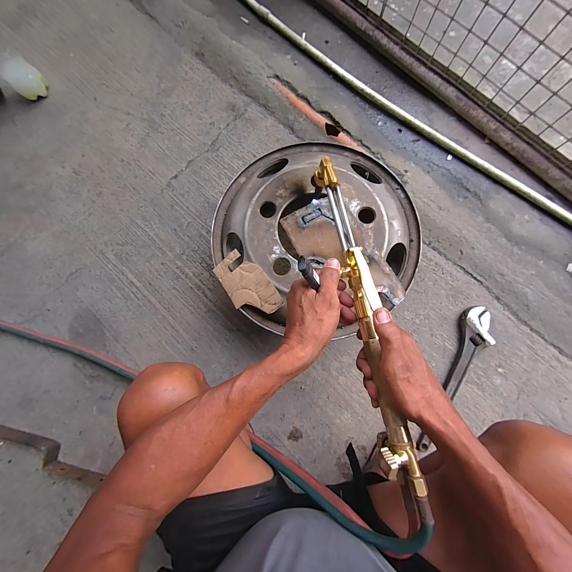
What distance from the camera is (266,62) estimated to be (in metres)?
0.77

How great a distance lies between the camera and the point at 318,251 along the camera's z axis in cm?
45.8

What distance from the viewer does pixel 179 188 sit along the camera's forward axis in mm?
737

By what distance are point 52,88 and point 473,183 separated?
140.1 centimetres

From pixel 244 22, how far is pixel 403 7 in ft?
1.72

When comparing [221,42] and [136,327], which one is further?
[221,42]

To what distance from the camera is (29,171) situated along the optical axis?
773 millimetres

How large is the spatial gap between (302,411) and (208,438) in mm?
418

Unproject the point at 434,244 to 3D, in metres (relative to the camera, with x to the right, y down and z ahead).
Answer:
(0.413, -0.115, 0.670)

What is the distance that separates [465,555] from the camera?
29.3 cm

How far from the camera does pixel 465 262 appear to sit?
2.152 ft

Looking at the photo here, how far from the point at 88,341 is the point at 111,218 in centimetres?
36.7

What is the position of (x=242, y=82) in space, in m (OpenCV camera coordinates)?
(-0.141, -0.659, 0.779)

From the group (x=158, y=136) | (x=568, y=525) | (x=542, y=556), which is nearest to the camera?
(x=542, y=556)

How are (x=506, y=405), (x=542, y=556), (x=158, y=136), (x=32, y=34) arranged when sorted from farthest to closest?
(x=32, y=34) > (x=158, y=136) > (x=506, y=405) > (x=542, y=556)

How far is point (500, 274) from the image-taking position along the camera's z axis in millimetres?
640

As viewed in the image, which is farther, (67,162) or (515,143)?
(67,162)

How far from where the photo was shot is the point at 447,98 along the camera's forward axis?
0.71 m

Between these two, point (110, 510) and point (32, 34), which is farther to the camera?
point (32, 34)

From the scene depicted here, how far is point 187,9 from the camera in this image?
2.672 ft

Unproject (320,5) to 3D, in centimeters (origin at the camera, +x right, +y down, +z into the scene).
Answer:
(11.4, -92.4, 79.5)

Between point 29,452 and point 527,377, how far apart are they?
1.29 meters

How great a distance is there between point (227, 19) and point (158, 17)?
0.26m
